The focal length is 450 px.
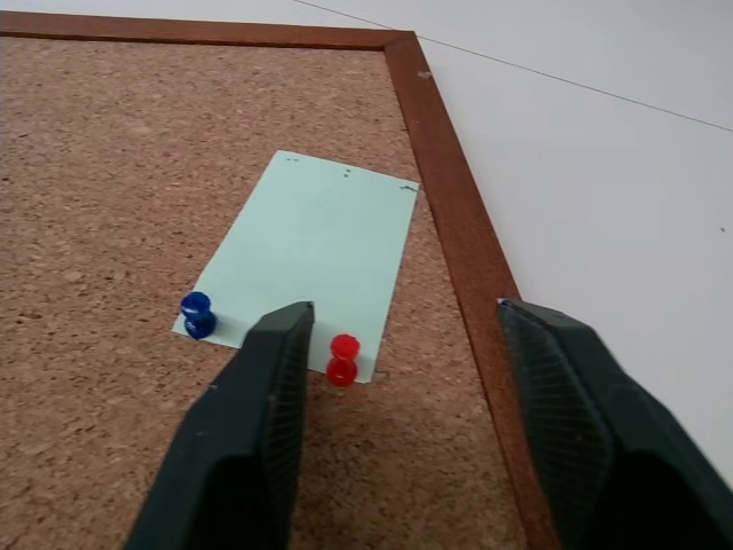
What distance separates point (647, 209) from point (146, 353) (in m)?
0.186

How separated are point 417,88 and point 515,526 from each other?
6.38 inches

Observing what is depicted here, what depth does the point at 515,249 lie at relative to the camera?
155 mm

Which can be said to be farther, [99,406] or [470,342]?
[470,342]

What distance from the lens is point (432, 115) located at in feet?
0.580

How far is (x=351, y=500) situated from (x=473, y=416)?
0.034m

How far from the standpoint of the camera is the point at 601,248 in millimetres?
160

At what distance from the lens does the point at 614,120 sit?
0.217 m

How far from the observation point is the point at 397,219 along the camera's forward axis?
0.468 feet

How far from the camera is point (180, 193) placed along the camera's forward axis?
139 mm

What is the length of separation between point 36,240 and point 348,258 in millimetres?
86

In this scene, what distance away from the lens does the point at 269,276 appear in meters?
0.123

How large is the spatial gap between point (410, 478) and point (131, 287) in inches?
3.30

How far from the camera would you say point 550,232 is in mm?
162

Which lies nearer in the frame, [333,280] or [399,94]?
[333,280]

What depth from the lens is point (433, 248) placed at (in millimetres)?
137

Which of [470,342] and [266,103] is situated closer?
[470,342]

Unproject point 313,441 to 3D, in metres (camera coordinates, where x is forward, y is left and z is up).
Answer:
(0.098, 0.010, -0.037)

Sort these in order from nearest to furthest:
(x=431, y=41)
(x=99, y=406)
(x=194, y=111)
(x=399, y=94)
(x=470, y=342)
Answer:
1. (x=99, y=406)
2. (x=470, y=342)
3. (x=194, y=111)
4. (x=399, y=94)
5. (x=431, y=41)

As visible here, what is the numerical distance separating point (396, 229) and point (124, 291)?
0.257ft

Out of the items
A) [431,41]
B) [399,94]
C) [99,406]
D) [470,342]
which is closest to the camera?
[99,406]

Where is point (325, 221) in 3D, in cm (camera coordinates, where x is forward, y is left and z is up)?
(13.8, 1.0, 1.6)

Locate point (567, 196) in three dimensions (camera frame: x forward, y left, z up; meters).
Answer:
(0.176, -0.082, 0.030)
